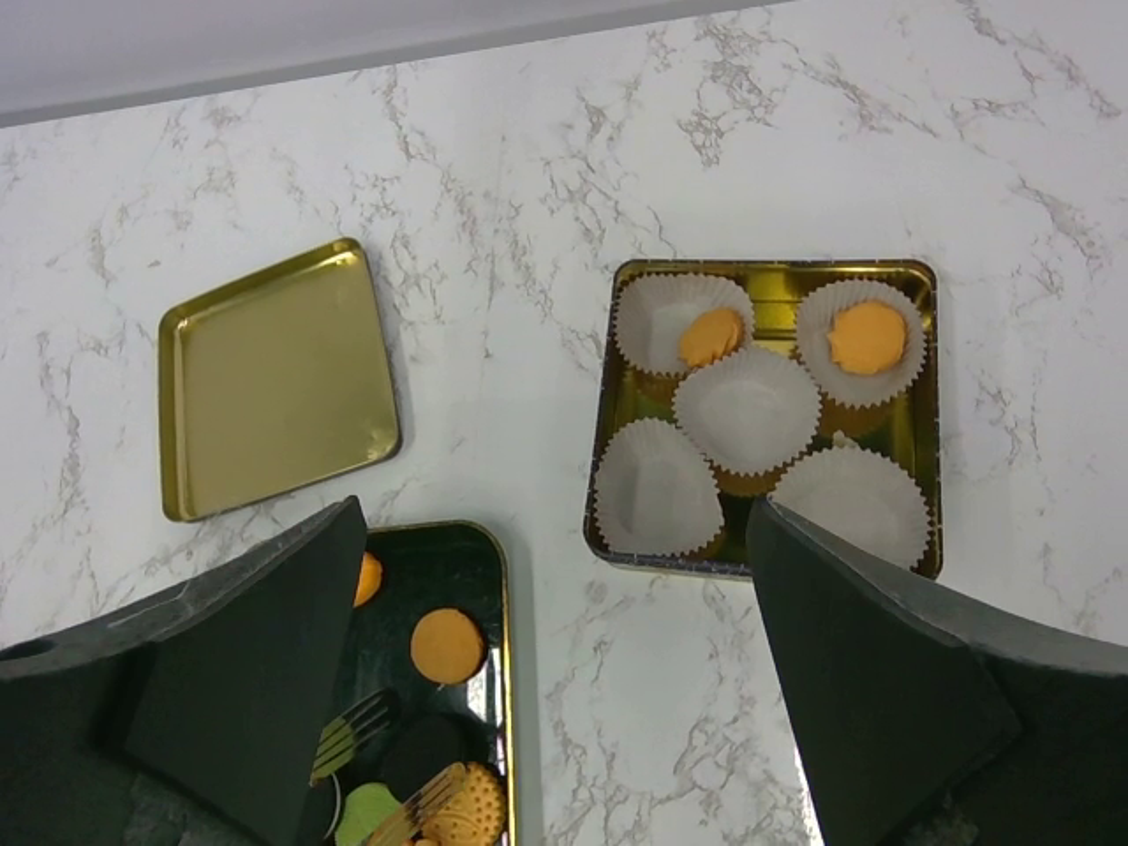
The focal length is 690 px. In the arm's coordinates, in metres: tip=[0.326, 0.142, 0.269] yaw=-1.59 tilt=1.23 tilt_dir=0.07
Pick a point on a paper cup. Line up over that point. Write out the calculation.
Paper cup: at (852, 388)
Where the gripper would land: (669, 618)
Error right in the image ≈ 0.107 m
Error up in the image ≈ 0.112 m
Image right, in the arm's axes = (cos(yaw), sin(yaw)) = (cos(-1.59), sin(-1.59)) = (-0.019, -1.000)
Image up, in the arm's axes = (-sin(yaw), cos(yaw)) = (1.000, -0.019)
Move = error right · image right + error up · image up = 0.107 · (-0.019, -1.000) + 0.112 · (1.000, -0.019) = (0.110, -0.109) m
Goal = tip + move = (0.326, 0.142) + (0.110, -0.109) = (0.436, 0.033) m
Length of the move = √(0.110² + (-0.109)²) = 0.155 m
Lined up before the move (within 0.02 m)? 0.155 ≥ 0.02, so no
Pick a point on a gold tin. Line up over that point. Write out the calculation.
Gold tin: at (275, 379)
Where the gripper would land: (669, 618)
Error right in the image ≈ -0.269 m
Error up in the image ≈ 0.171 m
Image right, in the arm's axes = (cos(yaw), sin(yaw)) = (cos(-1.59), sin(-1.59)) = (-0.019, -1.000)
Image up, in the arm's axes = (-sin(yaw), cos(yaw)) = (1.000, -0.019)
Move = error right · image right + error up · image up = -0.269 · (-0.019, -1.000) + 0.171 · (1.000, -0.019) = (0.176, 0.266) m
Goal = tip + move = (0.326, 0.142) + (0.176, 0.266) = (0.502, 0.408) m
Length of the move = √(0.176² + 0.266²) = 0.319 m
Lined up before the move (within 0.02 m)? 0.319 ≥ 0.02, so no
